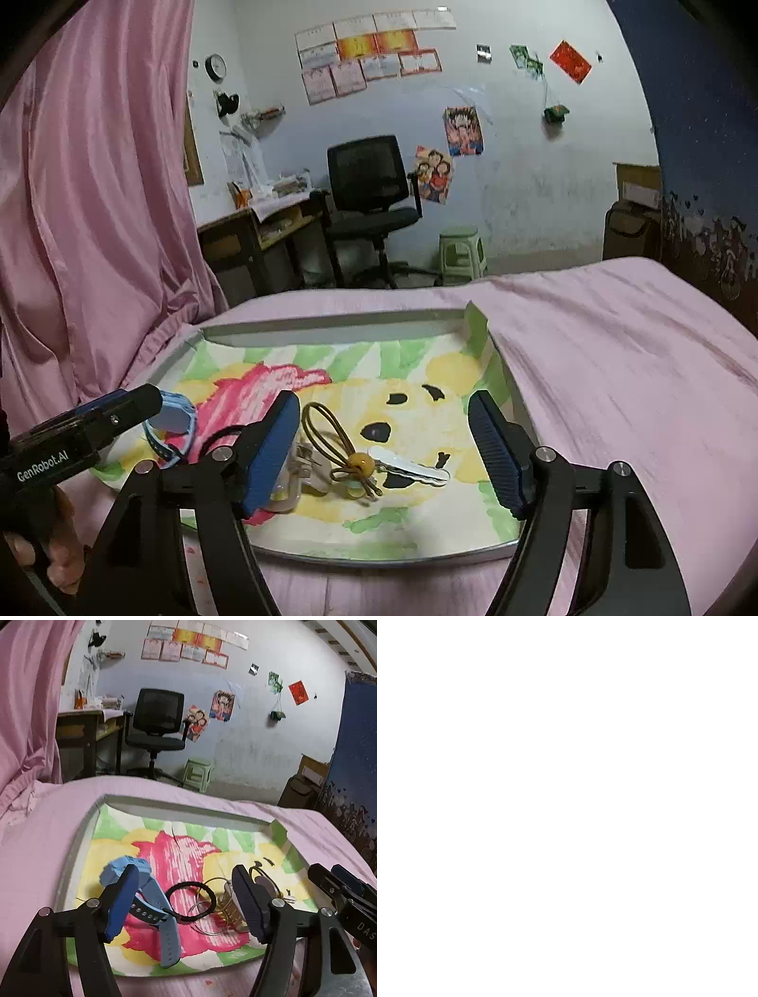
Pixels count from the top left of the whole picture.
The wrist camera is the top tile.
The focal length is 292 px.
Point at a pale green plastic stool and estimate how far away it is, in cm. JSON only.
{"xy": [461, 253], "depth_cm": 171.4}
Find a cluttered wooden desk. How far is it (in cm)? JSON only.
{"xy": [255, 227], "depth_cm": 86.6}
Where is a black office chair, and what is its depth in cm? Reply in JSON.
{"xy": [367, 189], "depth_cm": 162.0}
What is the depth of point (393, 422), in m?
0.214
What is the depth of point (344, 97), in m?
1.526
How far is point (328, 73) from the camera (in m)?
1.434
